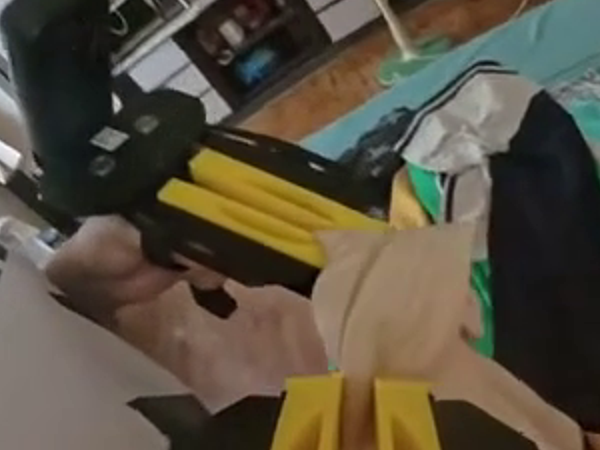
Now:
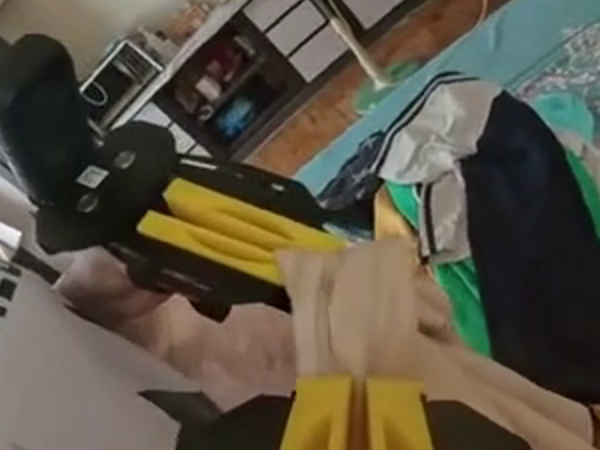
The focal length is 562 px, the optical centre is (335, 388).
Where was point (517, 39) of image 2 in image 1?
[559, 37]
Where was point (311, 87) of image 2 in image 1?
[335, 47]
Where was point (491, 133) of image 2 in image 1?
[524, 133]
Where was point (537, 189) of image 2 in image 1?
[563, 198]
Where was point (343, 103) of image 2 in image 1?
[366, 68]
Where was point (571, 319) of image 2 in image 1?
[577, 339]
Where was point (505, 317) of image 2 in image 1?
[513, 325]
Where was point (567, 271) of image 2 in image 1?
[580, 289]
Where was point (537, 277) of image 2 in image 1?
[549, 290]
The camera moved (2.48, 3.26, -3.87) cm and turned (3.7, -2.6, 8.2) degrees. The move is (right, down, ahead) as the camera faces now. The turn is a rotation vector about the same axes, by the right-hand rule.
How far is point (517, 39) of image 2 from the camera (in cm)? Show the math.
Same point in image 1: (559, 37)
Lens distortion: too large to triangulate
Estimated depth ≈ 157.4 cm
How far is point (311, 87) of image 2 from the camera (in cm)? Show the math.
Same point in image 1: (335, 47)
Lens distortion: too large to triangulate
Estimated depth ≈ 388.0 cm
